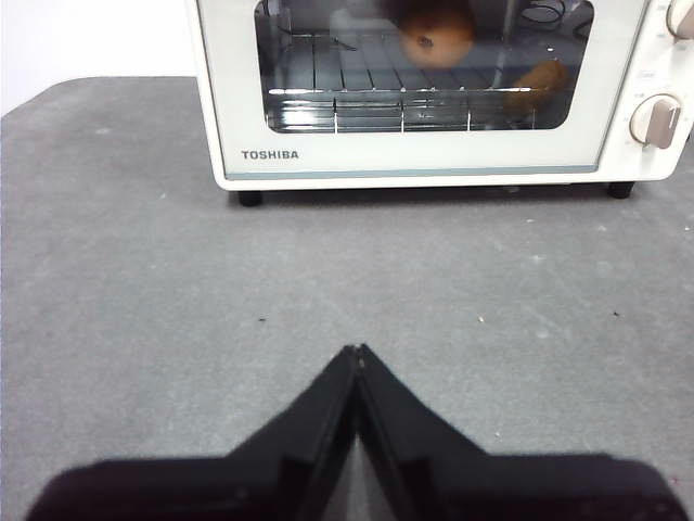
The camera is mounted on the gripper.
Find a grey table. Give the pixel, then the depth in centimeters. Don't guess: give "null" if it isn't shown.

(164, 282), 33.0cm

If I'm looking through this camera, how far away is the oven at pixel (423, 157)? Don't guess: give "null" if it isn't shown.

about 38.4cm

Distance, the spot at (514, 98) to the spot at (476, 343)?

about 19.1cm

